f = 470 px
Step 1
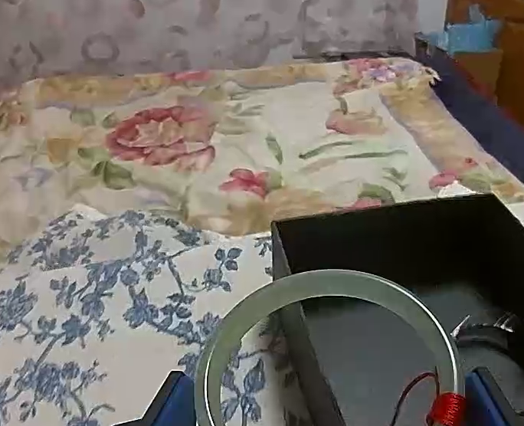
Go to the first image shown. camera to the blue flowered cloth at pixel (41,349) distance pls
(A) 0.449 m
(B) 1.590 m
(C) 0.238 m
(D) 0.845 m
C
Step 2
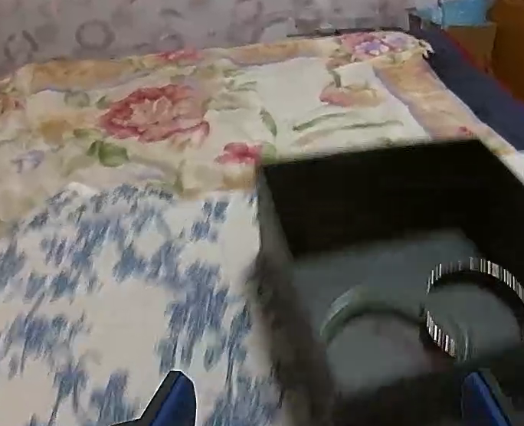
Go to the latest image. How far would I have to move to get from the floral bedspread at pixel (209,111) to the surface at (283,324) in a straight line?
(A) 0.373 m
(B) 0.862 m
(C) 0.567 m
B
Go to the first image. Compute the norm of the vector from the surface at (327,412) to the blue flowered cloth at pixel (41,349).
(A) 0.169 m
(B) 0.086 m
A
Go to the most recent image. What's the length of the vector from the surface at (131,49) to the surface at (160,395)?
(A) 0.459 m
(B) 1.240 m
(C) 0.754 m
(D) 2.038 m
D
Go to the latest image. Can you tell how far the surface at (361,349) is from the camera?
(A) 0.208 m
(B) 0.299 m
A
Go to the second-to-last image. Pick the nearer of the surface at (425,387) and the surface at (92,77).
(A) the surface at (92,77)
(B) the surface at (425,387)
B
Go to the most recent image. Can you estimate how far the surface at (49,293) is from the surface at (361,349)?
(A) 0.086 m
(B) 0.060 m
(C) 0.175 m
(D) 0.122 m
C
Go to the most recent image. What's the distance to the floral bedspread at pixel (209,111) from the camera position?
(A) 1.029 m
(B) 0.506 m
A
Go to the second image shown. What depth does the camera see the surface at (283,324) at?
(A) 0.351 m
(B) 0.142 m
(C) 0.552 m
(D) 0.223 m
D
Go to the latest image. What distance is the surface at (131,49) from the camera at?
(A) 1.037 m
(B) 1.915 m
B
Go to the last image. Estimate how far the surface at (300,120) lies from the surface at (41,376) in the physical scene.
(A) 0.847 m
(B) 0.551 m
A
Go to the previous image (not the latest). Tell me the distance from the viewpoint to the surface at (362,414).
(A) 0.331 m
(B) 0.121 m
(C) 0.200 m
C
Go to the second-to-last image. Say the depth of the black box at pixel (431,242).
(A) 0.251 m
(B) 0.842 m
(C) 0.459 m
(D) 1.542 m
A
